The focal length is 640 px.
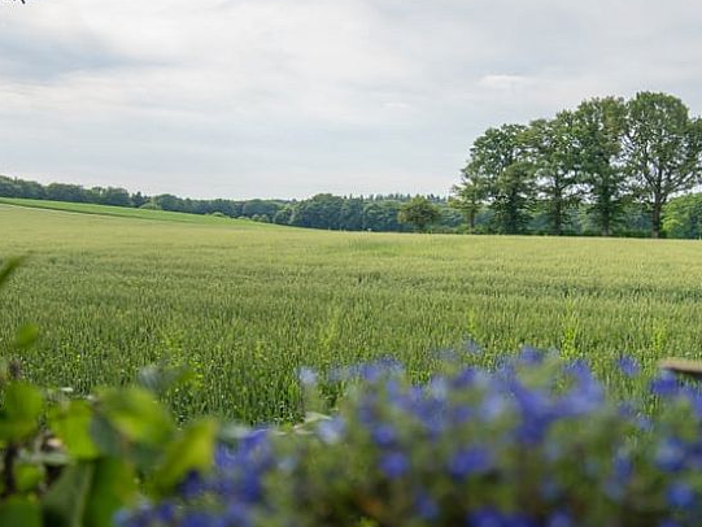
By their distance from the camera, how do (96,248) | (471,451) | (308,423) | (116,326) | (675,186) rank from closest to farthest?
(471,451) → (308,423) → (116,326) → (96,248) → (675,186)

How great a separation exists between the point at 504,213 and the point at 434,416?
6103 centimetres

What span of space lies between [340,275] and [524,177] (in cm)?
5137

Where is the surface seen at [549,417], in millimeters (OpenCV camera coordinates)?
(217, 168, 698)

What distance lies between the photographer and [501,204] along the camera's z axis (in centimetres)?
6047

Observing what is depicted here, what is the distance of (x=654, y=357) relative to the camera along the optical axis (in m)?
5.13

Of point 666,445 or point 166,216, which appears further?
point 166,216

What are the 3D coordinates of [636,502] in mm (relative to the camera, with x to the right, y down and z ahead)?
(309, 259, 691)

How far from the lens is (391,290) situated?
9.56 meters

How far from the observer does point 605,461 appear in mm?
694

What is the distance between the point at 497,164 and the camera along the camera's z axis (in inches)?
2531

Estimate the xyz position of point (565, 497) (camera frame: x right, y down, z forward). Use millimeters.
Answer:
(232, 253, 691)

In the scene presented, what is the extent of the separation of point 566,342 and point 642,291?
215 inches

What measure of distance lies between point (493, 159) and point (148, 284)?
58.2 m

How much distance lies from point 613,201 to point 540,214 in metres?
7.31

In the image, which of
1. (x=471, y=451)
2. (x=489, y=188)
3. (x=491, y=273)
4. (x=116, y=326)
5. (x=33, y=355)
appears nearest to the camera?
(x=471, y=451)

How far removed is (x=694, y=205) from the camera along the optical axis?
70701mm

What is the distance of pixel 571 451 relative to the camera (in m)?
0.69

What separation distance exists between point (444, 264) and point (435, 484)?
1383 centimetres

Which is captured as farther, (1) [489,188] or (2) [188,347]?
(1) [489,188]

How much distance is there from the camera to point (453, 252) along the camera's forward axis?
1844cm

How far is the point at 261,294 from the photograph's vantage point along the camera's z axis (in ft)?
28.8

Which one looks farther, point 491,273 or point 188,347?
point 491,273
